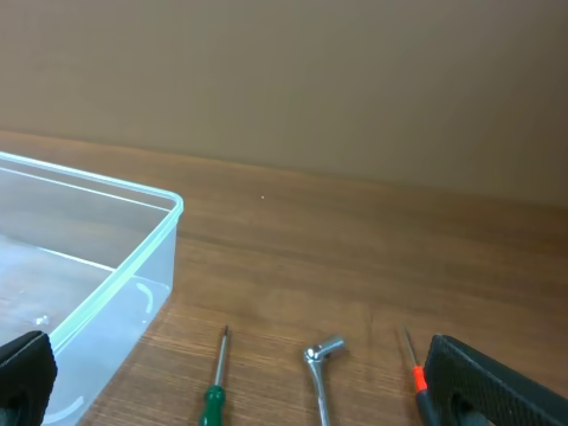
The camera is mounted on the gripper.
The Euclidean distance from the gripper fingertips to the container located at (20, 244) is 15 inches.
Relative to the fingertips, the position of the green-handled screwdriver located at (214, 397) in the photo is lower.
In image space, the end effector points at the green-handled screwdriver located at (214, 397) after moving down.
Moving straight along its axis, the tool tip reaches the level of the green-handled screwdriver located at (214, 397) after 5 inches.
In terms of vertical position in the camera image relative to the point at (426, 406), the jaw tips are further up.
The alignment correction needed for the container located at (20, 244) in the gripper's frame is 9 inches to the left and 5 inches down.
